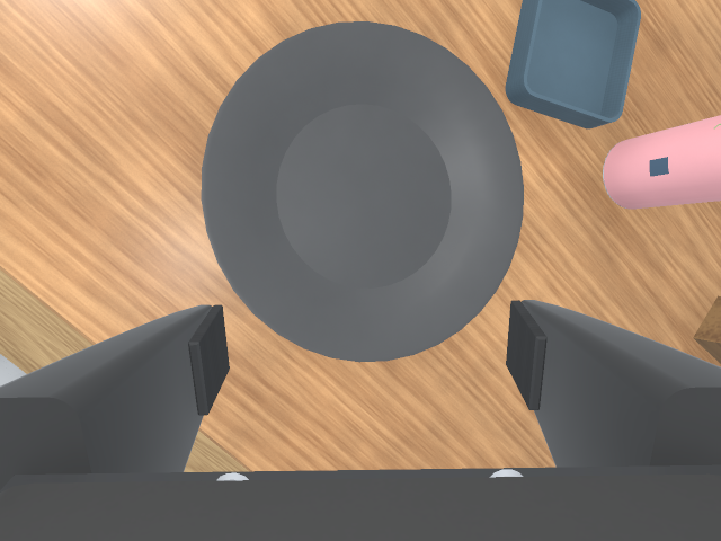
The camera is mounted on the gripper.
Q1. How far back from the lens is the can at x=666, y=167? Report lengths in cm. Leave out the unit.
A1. 34.7

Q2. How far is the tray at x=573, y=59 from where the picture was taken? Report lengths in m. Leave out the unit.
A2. 0.392

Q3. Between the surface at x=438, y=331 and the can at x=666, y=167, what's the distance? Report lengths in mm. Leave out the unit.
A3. 183

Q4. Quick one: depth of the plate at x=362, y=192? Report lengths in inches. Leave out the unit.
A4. 13.7

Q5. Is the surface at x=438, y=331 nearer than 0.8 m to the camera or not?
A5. Yes

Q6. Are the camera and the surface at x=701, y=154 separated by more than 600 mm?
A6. No

